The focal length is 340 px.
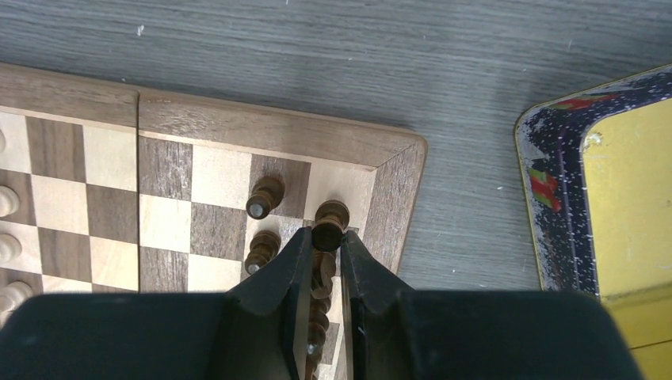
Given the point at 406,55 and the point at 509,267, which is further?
the point at 509,267

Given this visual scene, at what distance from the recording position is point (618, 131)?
0.18 metres

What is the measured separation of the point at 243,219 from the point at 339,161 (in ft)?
0.20

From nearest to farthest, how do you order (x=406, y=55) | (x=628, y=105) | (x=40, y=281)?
(x=628, y=105), (x=406, y=55), (x=40, y=281)

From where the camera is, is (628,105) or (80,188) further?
(80,188)

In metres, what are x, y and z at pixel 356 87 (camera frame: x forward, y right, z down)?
(0.184, 0.013, -0.057)

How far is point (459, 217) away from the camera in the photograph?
20.3cm

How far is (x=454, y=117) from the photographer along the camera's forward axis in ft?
0.61

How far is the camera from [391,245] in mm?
184

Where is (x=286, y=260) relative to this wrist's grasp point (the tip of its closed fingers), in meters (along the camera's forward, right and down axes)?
(-0.047, -0.011, 0.002)

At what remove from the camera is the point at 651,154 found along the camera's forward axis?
18.3cm

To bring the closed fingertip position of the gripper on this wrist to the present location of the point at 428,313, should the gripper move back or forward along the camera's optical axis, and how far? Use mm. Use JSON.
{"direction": "back", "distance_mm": 117}

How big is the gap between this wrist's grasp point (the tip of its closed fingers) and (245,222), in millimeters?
54

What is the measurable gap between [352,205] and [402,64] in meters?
0.08

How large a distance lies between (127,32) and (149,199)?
89 millimetres

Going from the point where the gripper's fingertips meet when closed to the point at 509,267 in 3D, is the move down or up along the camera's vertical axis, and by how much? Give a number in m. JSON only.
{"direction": "down", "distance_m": 0.028}

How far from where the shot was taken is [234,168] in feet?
0.57

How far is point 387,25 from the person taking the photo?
174 millimetres

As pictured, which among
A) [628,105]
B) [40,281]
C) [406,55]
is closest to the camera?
[628,105]

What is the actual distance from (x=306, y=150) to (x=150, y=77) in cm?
9.8

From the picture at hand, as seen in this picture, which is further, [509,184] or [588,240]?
[509,184]

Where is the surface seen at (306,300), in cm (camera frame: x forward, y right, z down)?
(10.4, -0.8, 3.2)

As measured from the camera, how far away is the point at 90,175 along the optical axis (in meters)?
0.18

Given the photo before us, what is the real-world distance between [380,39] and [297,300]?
0.15 m

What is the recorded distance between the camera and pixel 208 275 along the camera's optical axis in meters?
0.19

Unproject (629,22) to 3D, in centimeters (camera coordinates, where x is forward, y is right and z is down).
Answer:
(16.9, 14.8, -8.6)

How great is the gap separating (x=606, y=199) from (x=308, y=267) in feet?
0.60
